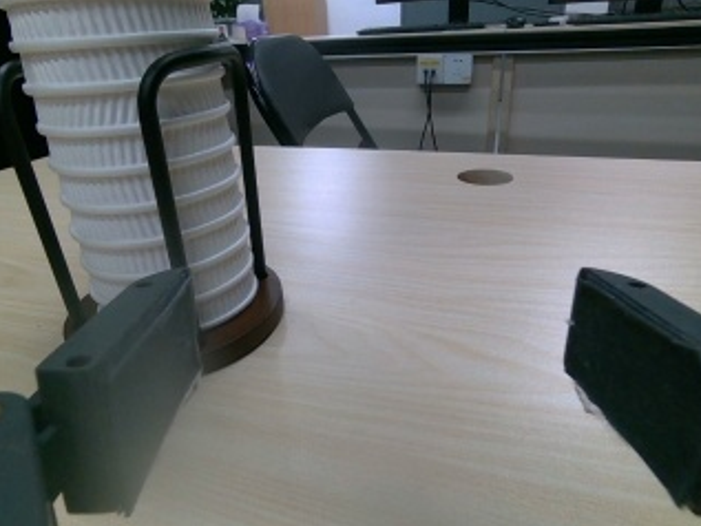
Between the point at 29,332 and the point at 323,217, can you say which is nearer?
the point at 29,332

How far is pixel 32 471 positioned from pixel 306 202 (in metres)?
0.36

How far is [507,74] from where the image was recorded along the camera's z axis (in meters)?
1.49

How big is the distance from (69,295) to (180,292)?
160mm

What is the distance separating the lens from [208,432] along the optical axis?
0.18 metres

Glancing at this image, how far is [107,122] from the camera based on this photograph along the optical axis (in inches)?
6.73

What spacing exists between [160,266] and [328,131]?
159.4 cm

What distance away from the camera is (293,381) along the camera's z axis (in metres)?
0.20

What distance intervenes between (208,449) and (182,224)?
8.8cm

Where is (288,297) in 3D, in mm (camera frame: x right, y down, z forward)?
(-34, 19, 265)

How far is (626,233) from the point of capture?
320mm

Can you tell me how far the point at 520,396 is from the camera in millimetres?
189

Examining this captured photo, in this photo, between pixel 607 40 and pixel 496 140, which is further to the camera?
pixel 496 140

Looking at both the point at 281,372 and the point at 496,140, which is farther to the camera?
the point at 496,140

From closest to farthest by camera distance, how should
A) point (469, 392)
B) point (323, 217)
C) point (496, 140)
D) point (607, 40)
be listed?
1. point (469, 392)
2. point (323, 217)
3. point (607, 40)
4. point (496, 140)

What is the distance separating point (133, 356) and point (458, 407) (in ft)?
0.47

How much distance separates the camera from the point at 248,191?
0.772 ft

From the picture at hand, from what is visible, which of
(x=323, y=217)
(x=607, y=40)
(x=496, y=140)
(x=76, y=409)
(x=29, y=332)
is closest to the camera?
(x=76, y=409)

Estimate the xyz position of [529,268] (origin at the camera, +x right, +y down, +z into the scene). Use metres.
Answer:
(0.105, 0.003, 0.283)

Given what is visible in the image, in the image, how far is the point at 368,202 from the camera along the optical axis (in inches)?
15.60

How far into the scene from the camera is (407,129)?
165.1cm

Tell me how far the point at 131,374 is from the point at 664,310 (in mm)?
85

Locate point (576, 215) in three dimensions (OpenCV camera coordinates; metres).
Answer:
(0.163, -0.034, 0.350)
